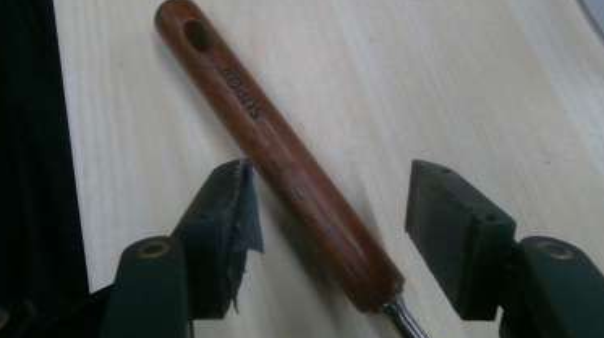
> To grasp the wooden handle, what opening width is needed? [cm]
1.6
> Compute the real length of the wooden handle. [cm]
12.4
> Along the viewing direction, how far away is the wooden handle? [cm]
10.3
